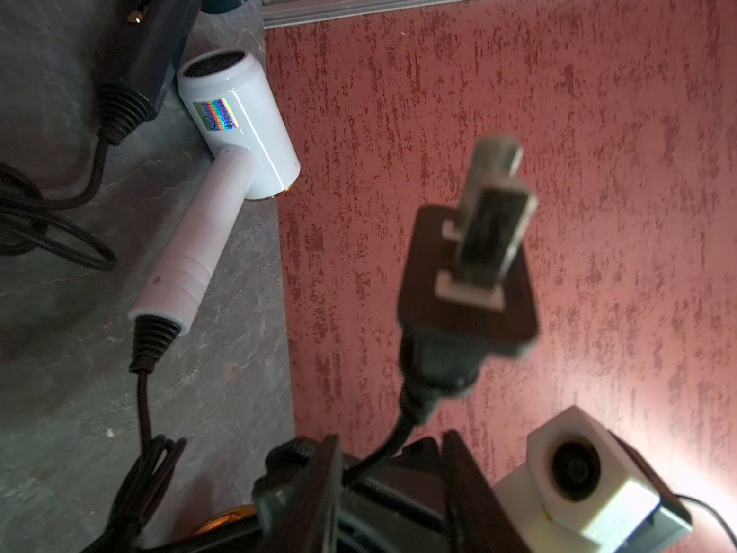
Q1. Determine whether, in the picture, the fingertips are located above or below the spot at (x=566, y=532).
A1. Above.

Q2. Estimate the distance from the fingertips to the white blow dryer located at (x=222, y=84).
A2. 0.284 m.

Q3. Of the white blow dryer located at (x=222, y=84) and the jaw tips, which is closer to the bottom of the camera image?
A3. The jaw tips.

